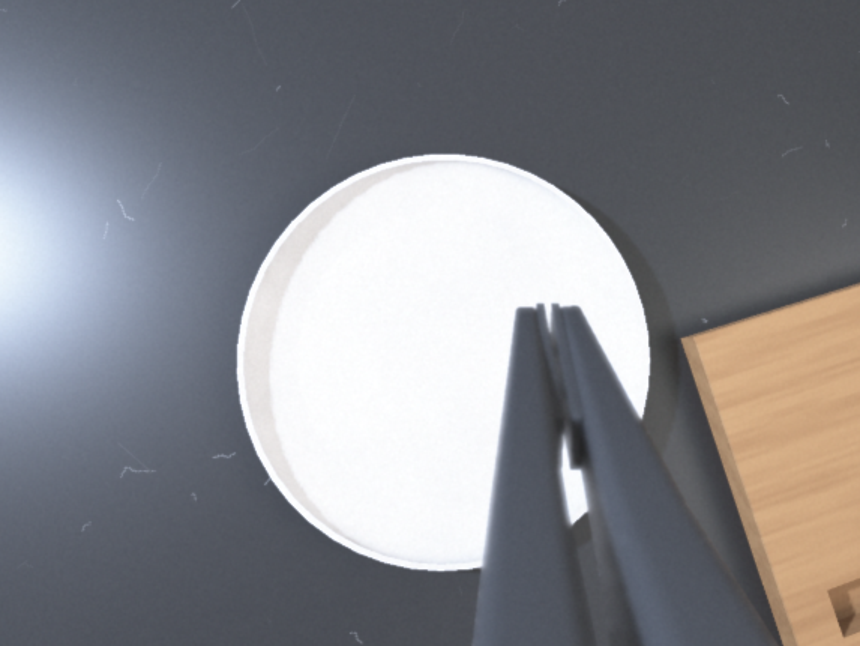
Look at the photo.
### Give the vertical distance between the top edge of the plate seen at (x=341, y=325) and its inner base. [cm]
~1 cm

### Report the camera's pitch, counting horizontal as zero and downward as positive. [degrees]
~86°

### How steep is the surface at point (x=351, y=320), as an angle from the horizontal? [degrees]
~0°

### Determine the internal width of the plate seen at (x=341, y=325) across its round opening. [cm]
~14 cm

